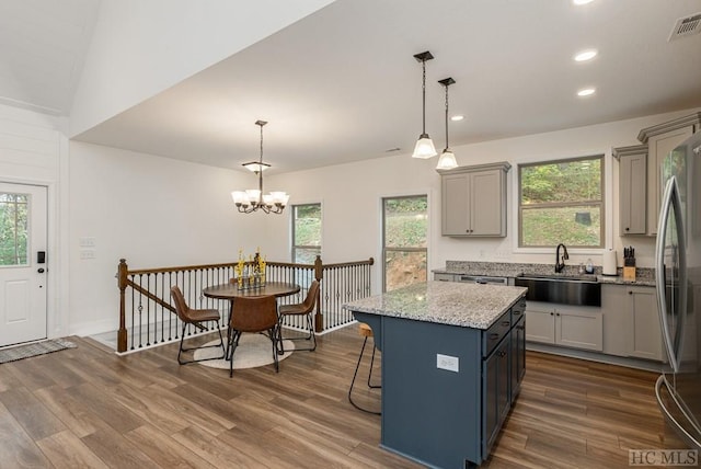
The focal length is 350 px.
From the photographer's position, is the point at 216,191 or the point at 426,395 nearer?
the point at 426,395

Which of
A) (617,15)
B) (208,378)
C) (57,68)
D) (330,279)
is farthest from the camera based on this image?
(330,279)

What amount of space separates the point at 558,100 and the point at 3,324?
6942 mm

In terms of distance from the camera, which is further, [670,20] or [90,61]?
[90,61]

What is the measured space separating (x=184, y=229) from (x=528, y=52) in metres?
5.73

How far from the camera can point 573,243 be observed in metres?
4.50

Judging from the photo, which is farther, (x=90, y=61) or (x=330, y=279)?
(x=330, y=279)

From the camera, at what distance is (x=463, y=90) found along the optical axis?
326 centimetres

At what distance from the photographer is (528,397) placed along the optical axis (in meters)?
3.05

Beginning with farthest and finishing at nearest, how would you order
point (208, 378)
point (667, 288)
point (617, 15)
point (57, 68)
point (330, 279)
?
point (330, 279) > point (57, 68) > point (208, 378) > point (617, 15) > point (667, 288)

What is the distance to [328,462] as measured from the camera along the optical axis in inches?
86.5

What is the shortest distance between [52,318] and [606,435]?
628cm

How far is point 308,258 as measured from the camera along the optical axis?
714 centimetres

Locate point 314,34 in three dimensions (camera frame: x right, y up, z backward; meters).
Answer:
(-0.24, 1.34, -2.35)

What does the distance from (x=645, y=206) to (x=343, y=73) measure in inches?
137

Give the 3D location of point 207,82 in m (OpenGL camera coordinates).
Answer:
(-1.25, 1.32, -3.07)

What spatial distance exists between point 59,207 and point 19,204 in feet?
1.33

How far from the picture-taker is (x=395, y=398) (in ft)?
7.55

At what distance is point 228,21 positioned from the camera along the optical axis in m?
2.63

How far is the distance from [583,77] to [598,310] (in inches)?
95.7

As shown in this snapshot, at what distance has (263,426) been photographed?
2.61m

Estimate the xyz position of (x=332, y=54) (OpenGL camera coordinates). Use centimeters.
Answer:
(-13, 134, -261)

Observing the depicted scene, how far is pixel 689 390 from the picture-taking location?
1.53 meters
